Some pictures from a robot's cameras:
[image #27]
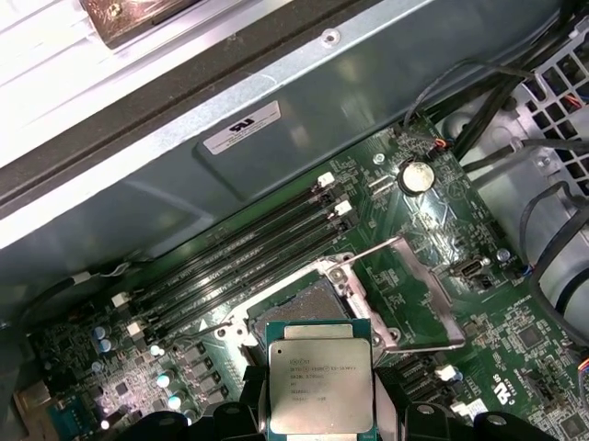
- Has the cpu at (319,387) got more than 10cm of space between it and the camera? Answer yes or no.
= yes
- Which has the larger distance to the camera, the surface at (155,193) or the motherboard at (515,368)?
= motherboard at (515,368)
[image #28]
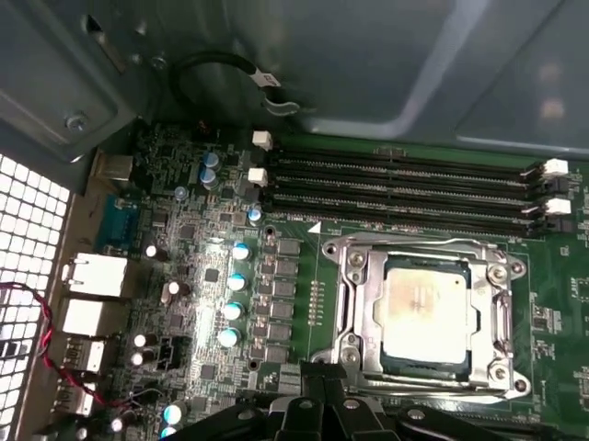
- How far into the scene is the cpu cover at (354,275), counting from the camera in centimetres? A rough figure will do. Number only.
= 18
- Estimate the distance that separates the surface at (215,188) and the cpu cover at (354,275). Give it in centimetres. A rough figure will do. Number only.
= 9
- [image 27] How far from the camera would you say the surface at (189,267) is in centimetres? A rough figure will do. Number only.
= 24
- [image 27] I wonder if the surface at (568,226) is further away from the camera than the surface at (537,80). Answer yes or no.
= no
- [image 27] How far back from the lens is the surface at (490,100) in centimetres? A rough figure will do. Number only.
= 25
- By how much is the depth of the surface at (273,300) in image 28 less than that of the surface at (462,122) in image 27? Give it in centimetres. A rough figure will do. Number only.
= 8
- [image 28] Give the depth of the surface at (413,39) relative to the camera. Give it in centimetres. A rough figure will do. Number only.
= 13
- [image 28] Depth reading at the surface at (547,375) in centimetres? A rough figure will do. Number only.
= 17
